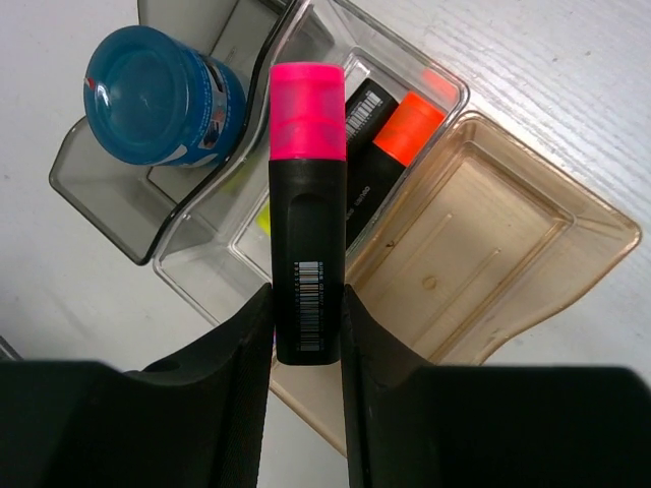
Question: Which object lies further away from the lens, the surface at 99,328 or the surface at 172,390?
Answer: The surface at 99,328.

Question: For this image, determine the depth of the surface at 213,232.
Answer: 26.8 centimetres.

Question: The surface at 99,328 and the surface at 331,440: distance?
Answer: 22.7 centimetres.

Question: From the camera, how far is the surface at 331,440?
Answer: 19.7 centimetres.

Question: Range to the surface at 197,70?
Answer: 18.6 centimetres.

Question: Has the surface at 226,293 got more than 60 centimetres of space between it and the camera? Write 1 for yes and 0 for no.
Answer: 0

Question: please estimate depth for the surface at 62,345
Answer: 33.8 centimetres.

